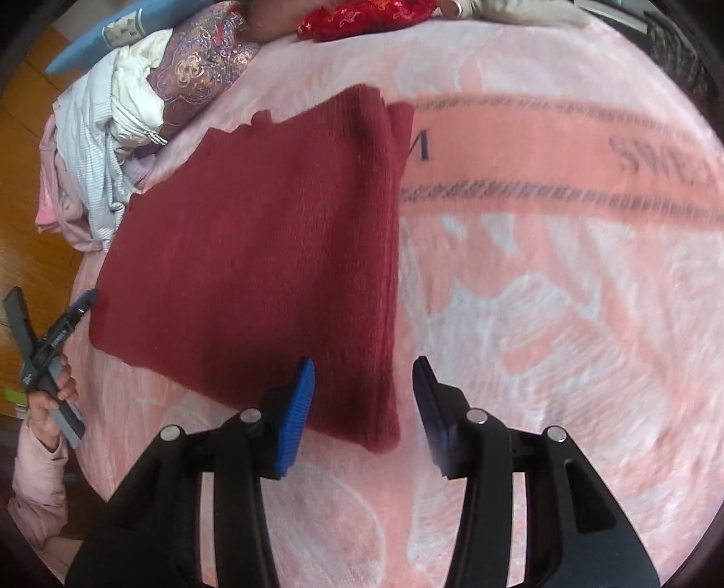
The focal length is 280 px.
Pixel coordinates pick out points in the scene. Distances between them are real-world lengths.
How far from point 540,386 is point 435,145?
0.610 feet

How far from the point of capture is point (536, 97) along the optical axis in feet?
0.570

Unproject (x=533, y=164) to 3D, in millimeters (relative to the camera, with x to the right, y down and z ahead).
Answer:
(125, -98, 159)

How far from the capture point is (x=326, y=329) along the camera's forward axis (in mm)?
161

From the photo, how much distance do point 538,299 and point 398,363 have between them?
9.0 centimetres

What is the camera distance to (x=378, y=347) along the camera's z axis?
5.87 inches

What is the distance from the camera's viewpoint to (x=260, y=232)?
19.8 centimetres

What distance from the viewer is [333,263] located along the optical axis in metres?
0.170

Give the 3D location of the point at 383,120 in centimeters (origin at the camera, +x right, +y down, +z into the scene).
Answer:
(1.6, -14.2, 18.9)

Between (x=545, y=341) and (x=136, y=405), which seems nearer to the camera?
(x=545, y=341)

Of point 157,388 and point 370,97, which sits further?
point 157,388

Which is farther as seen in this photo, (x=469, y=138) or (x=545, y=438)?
(x=469, y=138)

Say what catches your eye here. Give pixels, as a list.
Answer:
- floral cushion (199, 67)

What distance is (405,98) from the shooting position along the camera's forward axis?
0.221m

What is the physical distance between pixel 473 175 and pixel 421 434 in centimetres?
17.3

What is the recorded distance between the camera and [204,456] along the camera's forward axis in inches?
2.49

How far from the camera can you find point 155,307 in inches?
8.95

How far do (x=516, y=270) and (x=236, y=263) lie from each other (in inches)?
7.76
